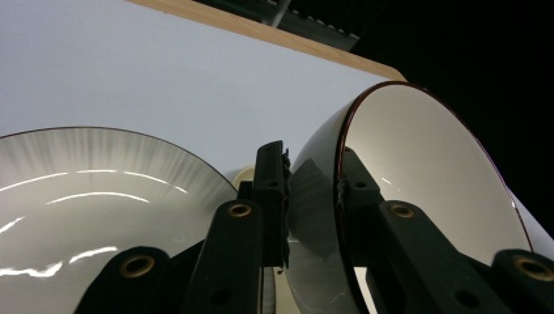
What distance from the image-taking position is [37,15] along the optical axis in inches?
9.44

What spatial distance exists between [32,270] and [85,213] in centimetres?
3.5

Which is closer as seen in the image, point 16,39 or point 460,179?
point 460,179

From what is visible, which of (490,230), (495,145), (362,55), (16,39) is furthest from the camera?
(362,55)

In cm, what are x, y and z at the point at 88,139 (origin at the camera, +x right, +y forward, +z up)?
(-11.3, 17.0, 1.0)

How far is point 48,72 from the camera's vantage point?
0.695 feet

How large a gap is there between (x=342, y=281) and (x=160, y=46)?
11.87 inches

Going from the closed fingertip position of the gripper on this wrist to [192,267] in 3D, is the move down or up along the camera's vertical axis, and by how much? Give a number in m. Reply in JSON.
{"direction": "down", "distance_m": 0.020}

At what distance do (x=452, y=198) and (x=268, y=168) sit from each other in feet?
0.475

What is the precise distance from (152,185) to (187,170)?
0.024 metres

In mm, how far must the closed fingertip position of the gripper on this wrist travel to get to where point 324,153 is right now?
21

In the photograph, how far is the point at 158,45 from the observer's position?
0.970ft

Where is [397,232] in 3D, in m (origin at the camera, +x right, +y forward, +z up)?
(0.027, 0.063, -0.017)

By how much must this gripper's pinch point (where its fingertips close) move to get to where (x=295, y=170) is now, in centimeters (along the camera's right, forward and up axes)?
(-0.3, -0.4, 0.1)

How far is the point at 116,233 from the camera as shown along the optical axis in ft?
0.547

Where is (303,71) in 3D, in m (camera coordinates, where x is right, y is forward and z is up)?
(0.042, 0.425, 0.128)

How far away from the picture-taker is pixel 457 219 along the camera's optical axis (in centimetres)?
17.5

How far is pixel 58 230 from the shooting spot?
0.154 m

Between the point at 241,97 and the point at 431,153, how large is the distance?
200 mm

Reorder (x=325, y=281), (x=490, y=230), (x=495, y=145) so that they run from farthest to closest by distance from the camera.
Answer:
(x=495, y=145)
(x=490, y=230)
(x=325, y=281)

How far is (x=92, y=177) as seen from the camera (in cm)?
17.3

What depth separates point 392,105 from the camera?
0.159 m

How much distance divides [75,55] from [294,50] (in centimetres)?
31.1

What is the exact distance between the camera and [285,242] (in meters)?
0.082

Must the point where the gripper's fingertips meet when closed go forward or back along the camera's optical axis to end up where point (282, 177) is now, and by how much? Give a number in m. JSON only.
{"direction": "back", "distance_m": 0.023}

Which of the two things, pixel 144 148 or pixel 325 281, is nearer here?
pixel 325 281
